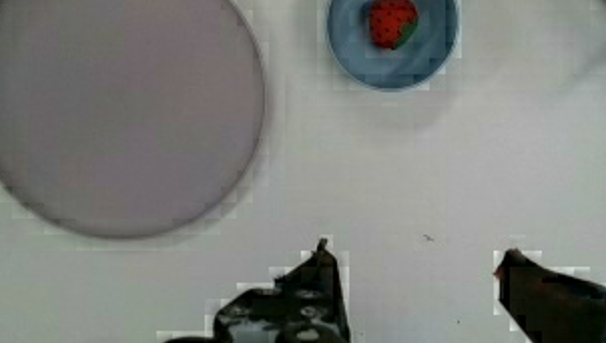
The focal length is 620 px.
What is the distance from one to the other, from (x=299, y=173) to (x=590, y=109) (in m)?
0.256

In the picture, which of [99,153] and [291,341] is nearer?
[291,341]

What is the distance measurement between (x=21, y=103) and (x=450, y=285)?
397mm

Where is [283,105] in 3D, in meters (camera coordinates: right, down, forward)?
(-0.017, -0.058, 0.540)

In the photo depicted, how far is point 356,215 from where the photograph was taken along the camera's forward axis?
21.13 inches

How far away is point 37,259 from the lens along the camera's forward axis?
0.541 meters

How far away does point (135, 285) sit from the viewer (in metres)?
0.540

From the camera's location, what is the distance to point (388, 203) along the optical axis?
53.6 centimetres

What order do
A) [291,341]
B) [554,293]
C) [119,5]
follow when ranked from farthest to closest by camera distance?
[119,5] → [554,293] → [291,341]

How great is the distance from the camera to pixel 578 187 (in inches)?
20.93

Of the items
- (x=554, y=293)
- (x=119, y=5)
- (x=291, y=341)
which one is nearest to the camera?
(x=291, y=341)

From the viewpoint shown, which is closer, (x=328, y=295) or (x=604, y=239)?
(x=328, y=295)

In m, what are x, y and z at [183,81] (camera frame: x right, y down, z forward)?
(-0.104, -0.078, 0.537)

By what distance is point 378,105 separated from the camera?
1.770ft

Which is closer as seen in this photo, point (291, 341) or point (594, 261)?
point (291, 341)

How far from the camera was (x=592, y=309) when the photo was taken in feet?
0.438

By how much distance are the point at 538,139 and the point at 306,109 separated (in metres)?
0.202

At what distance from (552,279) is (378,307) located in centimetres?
38.8

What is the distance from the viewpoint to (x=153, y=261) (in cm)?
54.0

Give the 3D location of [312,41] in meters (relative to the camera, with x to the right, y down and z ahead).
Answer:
(0.008, -0.114, 0.542)

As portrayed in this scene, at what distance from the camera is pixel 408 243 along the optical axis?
0.533m

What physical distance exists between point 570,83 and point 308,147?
23.3cm

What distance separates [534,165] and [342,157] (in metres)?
0.165
